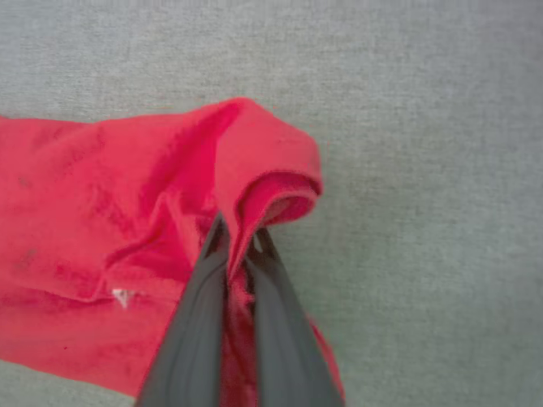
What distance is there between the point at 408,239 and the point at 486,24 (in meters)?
0.109

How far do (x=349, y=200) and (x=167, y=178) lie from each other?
3.50 inches

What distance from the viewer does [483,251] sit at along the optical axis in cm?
13.0

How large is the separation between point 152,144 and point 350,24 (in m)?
0.115

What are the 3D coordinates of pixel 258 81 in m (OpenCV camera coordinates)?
(-0.007, -0.062, 0.137)

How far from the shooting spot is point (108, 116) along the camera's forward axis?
13.9 cm

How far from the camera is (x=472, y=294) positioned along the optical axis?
13.0cm

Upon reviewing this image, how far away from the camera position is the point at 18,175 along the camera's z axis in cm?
13.8

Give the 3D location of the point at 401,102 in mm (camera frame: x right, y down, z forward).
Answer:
(60, -47, 134)

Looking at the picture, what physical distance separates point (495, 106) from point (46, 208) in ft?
0.761

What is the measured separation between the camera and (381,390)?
13.2 cm

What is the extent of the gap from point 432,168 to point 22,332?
0.766ft

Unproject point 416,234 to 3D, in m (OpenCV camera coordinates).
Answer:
(0.064, 0.014, 0.131)

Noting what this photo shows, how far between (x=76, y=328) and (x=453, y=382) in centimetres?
18.7

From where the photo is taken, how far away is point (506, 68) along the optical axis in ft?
0.440

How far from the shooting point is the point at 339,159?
0.134 m

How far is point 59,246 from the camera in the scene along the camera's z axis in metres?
0.139

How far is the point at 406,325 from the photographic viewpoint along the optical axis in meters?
0.131
